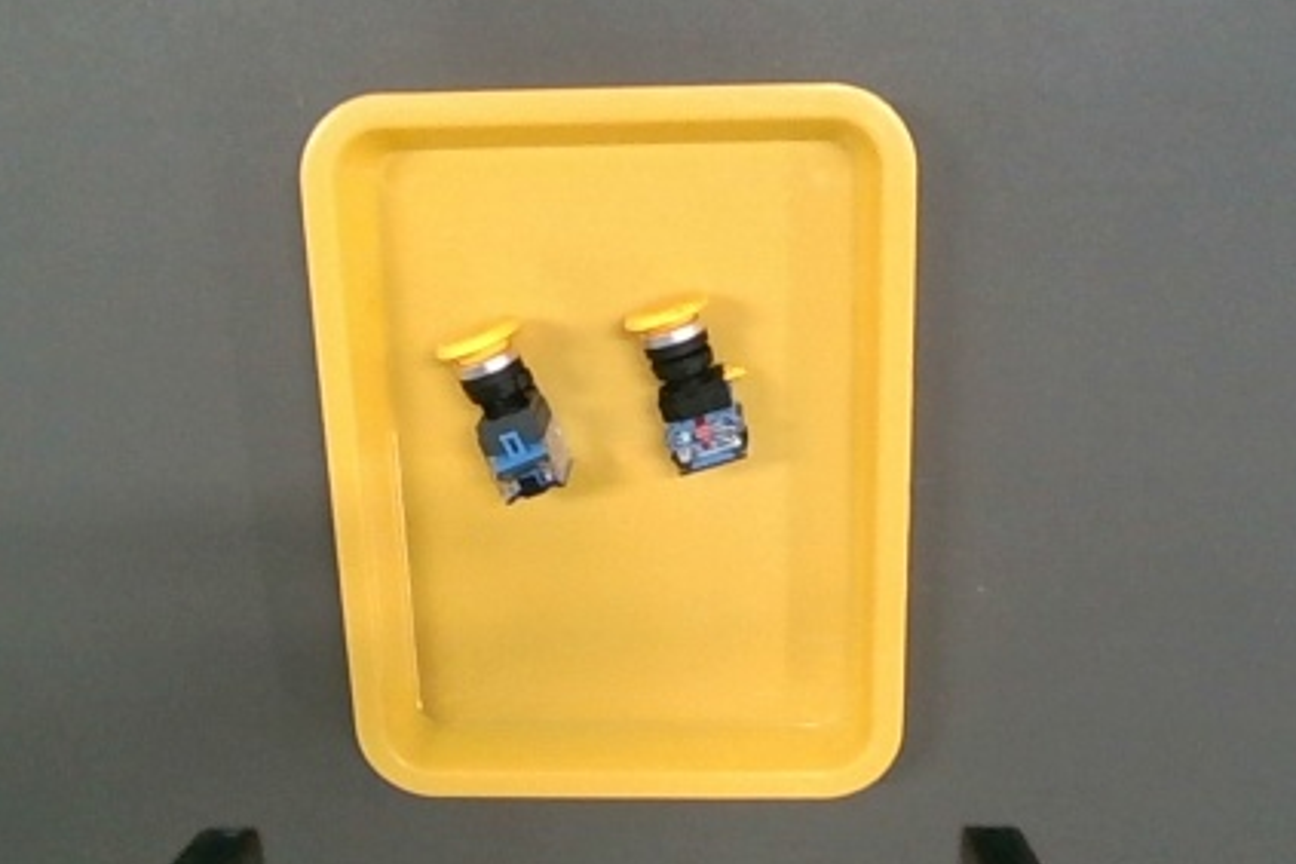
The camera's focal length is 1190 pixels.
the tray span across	26 cm
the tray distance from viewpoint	59 cm
